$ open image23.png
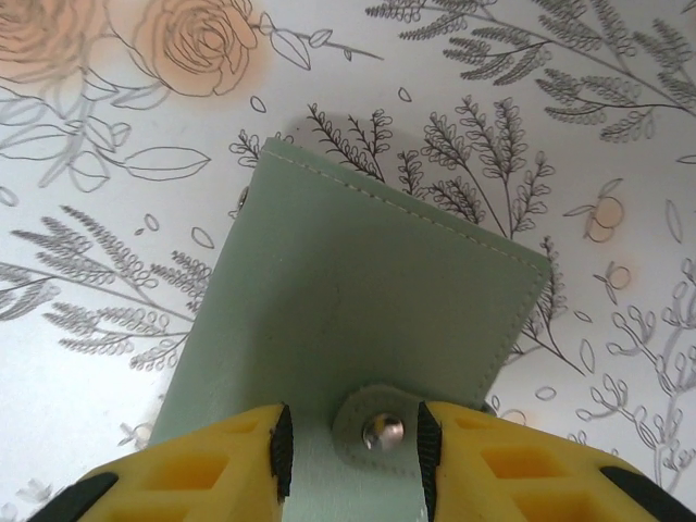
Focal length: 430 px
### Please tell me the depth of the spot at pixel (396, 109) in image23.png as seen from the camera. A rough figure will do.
Approximately 4 inches

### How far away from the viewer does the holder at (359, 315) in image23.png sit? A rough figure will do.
Approximately 4 inches

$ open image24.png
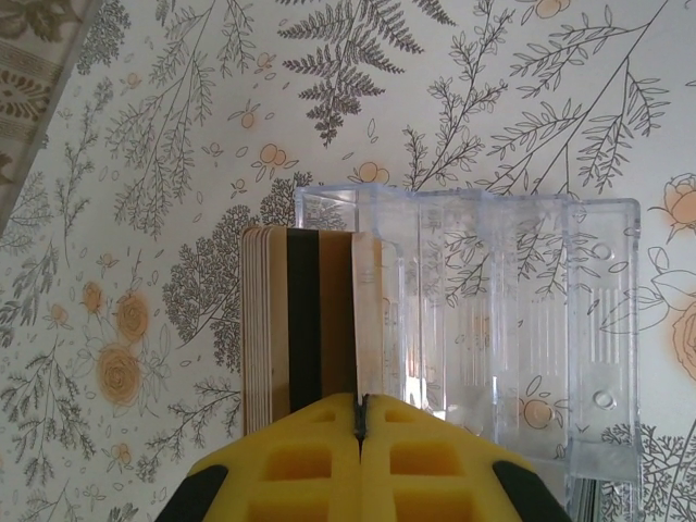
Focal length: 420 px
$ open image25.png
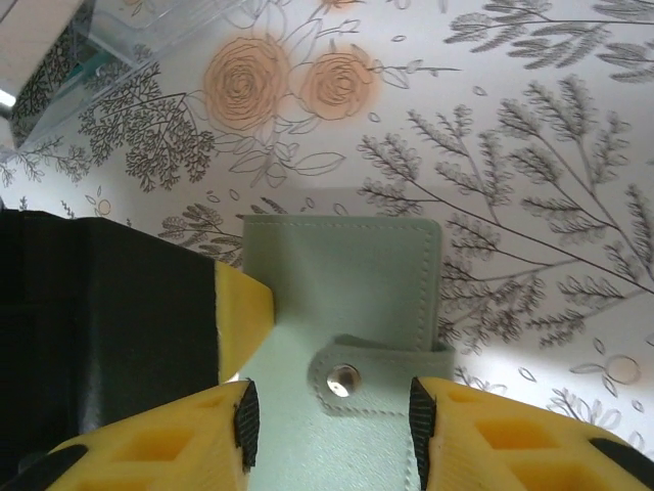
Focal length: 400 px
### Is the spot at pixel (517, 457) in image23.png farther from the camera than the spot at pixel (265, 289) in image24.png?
No

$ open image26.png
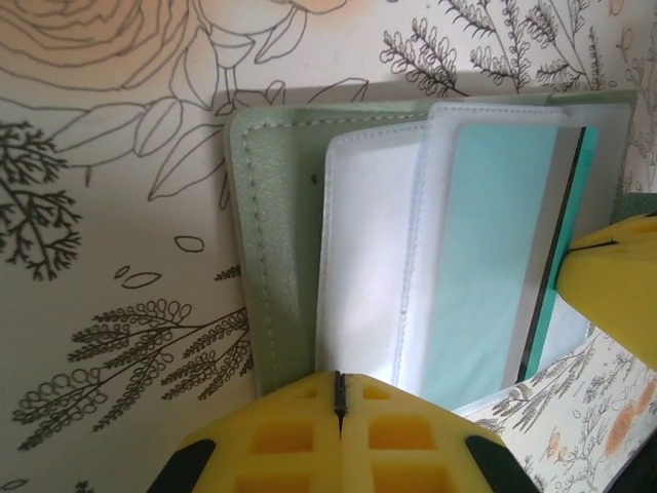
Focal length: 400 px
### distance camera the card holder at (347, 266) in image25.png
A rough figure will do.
Approximately 5 inches

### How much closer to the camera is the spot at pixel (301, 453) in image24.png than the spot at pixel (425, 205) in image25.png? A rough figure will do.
3 inches

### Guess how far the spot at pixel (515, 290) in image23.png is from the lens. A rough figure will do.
Approximately 4 inches

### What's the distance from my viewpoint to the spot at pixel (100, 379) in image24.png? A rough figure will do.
Approximately 11 inches

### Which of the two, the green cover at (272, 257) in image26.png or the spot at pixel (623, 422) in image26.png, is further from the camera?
The spot at pixel (623, 422) in image26.png

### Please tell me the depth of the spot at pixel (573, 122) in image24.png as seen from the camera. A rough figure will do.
Approximately 7 inches

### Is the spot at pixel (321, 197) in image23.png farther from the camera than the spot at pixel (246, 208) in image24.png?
No

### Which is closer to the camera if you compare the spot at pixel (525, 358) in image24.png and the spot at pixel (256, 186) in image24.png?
The spot at pixel (525, 358) in image24.png

